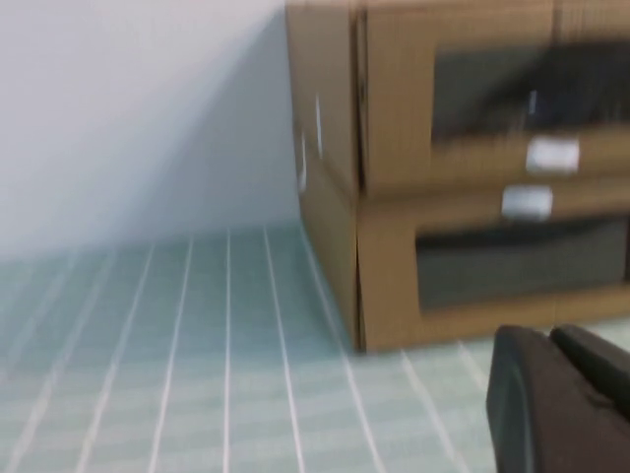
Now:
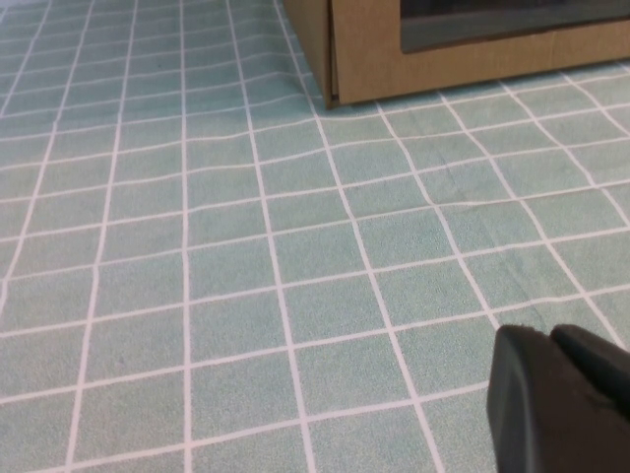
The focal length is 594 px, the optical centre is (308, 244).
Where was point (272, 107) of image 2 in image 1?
[306, 354]
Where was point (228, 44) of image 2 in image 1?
[269, 289]
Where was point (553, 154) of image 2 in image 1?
hidden
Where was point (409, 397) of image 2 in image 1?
out of view
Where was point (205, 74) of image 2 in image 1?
[248, 317]
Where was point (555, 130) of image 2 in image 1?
hidden
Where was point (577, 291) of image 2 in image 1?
out of view
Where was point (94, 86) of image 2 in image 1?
[151, 326]
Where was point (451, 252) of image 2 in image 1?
out of view
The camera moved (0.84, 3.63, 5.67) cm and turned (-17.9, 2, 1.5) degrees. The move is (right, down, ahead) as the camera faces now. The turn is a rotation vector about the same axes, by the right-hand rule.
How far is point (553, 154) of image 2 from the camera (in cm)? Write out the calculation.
In image 1: hidden, so can't triangulate
Depth ≈ 37.3 cm
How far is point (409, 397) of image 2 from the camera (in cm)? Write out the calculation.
In image 1: out of view, so can't triangulate
Depth ≈ 25.0 cm
